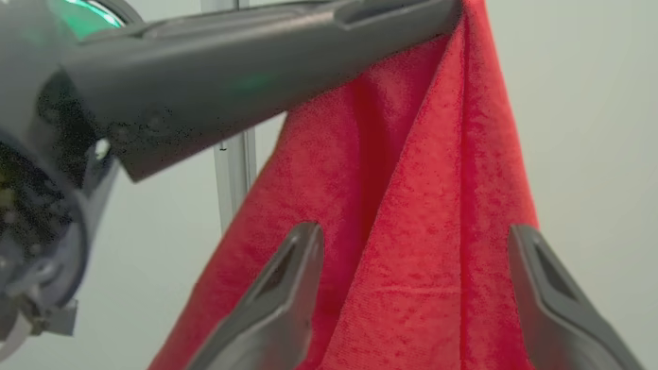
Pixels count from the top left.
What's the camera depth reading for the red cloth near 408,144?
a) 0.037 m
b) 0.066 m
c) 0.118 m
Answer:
c) 0.118 m
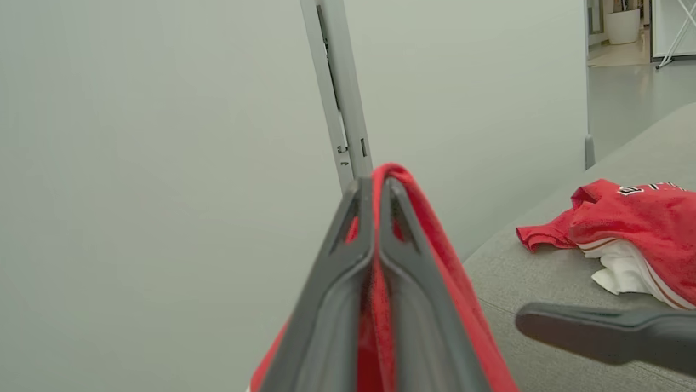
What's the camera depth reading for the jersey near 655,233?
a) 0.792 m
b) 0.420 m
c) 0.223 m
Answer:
b) 0.420 m
